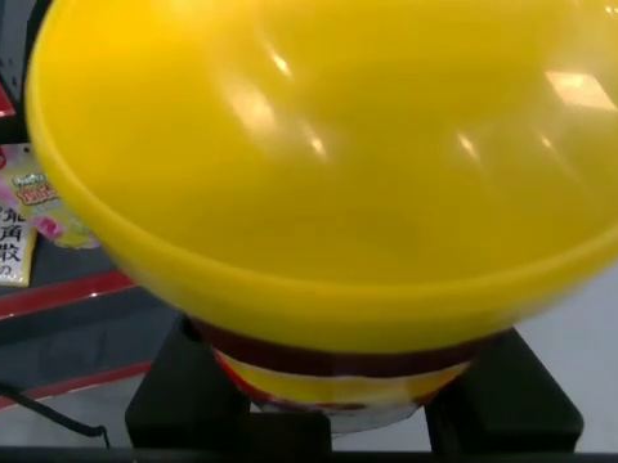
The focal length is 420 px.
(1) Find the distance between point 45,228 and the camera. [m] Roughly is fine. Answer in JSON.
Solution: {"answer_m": 0.66}
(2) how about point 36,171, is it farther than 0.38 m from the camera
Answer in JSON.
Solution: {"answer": true}
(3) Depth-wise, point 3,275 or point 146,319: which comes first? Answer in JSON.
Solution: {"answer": "point 3,275"}
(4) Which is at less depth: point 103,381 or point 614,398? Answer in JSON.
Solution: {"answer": "point 103,381"}
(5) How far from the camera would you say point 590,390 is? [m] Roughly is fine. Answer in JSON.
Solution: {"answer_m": 1.19}
